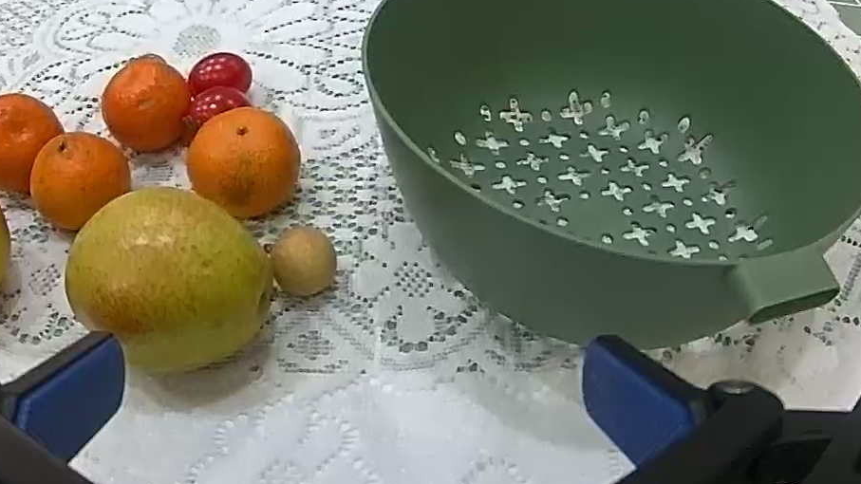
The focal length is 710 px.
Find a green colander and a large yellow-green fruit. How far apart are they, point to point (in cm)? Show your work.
Green colander: at (616, 138), depth ~ 32.8 cm
Large yellow-green fruit: at (163, 270), depth ~ 21.1 cm
Gap across the image ~ 19.0 cm
Depth gap = 32.8 - 21.1 = 11.7 cm
Total distance = sqrt(gap across the image**2 + depth gap**2) = sqrt(19.0**2 + 11.7**2) = 22.3 cm
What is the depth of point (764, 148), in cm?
27.8
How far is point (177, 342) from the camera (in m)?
0.215
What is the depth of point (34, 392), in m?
0.097
